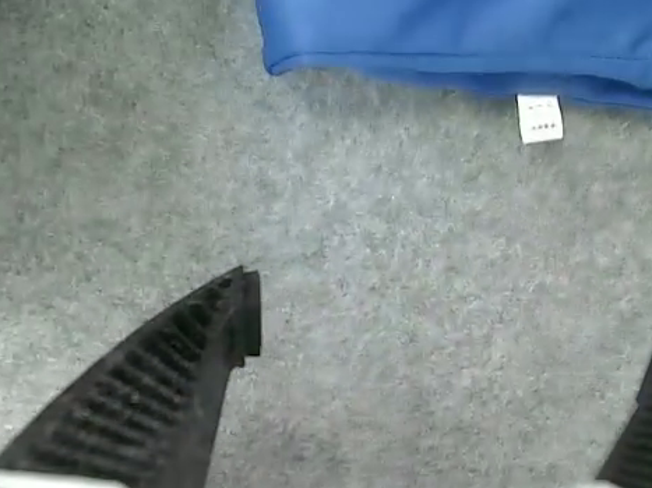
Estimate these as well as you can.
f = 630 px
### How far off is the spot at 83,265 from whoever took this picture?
221 millimeters

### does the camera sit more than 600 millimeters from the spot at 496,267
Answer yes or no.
no

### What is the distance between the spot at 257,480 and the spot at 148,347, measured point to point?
163 millimeters

